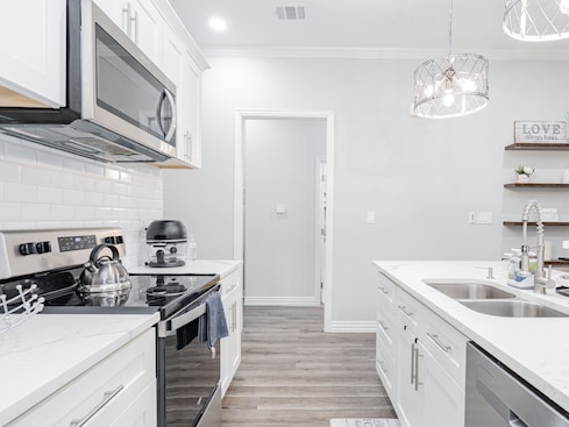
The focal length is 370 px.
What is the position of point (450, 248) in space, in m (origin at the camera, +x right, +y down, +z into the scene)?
(1.72, 0.36, 3.70)

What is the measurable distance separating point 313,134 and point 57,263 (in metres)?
3.73

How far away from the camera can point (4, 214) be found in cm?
140

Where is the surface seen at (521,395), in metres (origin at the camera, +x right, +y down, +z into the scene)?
(0.55, 0.42, 0.81)

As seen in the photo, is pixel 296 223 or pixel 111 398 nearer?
pixel 111 398

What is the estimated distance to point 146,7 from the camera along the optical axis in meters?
1.88

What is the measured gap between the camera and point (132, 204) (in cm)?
234

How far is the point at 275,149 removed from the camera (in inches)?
191

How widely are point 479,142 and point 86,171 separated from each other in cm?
346

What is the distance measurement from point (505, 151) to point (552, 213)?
78cm

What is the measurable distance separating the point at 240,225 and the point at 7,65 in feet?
9.33

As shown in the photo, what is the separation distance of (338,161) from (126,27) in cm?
243

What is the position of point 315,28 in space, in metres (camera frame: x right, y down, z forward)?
(0.29, -1.65, 3.38)

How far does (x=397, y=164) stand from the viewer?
3722mm

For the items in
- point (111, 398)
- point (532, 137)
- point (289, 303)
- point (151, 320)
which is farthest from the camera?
point (289, 303)

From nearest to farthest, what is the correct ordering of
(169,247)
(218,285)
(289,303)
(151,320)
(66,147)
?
(151,320)
(66,147)
(218,285)
(169,247)
(289,303)

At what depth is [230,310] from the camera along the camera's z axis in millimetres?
2390

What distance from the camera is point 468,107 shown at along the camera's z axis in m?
3.54

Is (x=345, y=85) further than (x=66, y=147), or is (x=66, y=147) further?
(x=345, y=85)

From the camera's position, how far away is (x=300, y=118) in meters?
3.78

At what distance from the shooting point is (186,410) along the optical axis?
1.52 m

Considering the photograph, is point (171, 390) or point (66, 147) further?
point (66, 147)

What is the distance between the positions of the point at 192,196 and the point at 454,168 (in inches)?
105
